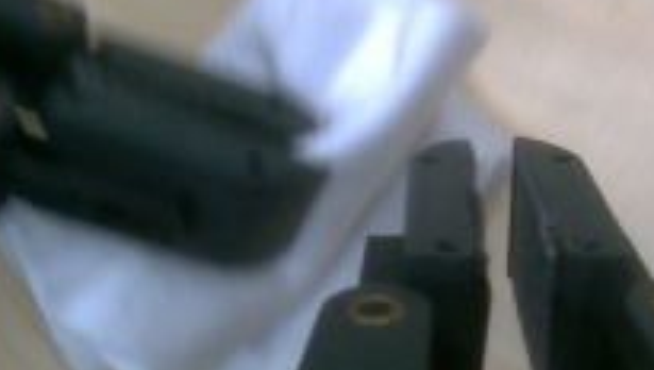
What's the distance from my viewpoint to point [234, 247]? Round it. Close to 4 in.
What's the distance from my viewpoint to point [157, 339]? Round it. Close to 5 in.
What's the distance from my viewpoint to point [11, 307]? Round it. Close to 8 in.
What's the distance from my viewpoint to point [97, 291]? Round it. Close to 5 in.
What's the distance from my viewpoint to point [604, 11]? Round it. Close to 6 in.
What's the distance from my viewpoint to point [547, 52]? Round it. Close to 6 in.
